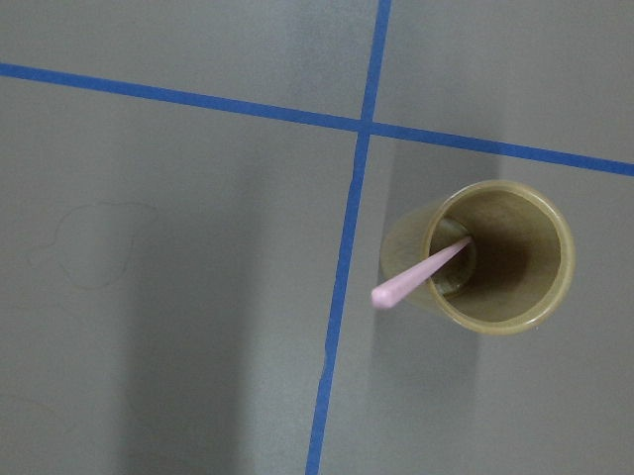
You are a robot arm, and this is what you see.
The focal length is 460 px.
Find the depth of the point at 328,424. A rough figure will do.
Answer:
0.36 m
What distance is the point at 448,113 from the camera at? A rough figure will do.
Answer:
0.37 m
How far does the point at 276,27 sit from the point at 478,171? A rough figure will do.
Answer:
0.20 m
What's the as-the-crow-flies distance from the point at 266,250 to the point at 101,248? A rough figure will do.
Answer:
0.13 m
